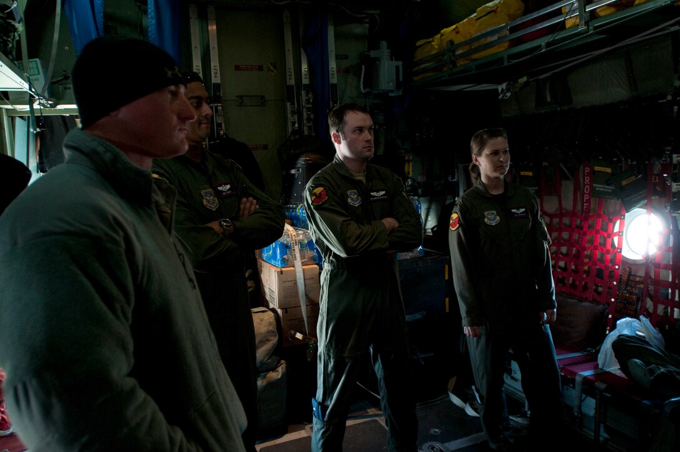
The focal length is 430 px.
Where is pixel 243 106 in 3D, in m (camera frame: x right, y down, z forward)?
(-1.13, -1.39, 5.00)

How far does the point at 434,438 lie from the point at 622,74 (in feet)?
11.4

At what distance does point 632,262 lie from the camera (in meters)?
3.68

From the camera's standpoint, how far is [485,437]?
3.18 metres

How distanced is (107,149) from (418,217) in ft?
6.92

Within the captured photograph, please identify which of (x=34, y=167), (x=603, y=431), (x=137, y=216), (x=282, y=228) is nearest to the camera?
(x=137, y=216)

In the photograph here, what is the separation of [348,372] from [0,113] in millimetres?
3640

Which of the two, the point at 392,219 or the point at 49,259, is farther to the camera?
the point at 392,219

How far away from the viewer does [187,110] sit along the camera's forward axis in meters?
1.12

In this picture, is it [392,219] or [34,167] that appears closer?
[392,219]

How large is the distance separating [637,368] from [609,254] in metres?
1.31

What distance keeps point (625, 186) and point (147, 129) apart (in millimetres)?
3910

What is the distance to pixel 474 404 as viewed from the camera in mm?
3670

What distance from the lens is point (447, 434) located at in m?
3.31

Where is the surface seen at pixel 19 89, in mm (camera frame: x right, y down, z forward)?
(-1913, -812, 2551)

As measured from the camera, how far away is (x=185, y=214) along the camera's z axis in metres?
2.20

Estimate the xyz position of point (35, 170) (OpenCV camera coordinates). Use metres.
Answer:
(-2.91, -0.53, 4.10)

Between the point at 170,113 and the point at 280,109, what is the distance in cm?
431

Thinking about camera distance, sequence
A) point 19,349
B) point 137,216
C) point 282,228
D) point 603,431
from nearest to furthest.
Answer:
point 19,349 → point 137,216 → point 282,228 → point 603,431

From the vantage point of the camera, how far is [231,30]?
4891 mm

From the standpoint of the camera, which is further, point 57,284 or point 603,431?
point 603,431

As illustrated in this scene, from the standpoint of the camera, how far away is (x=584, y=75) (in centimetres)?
408

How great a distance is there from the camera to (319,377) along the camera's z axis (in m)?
2.61
